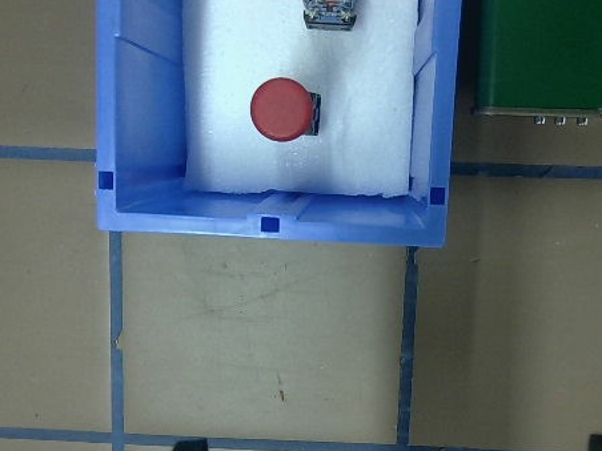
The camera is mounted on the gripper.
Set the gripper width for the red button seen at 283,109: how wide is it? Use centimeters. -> 4.0 cm
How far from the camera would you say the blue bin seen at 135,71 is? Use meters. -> 0.370 m
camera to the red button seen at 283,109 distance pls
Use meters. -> 0.372 m
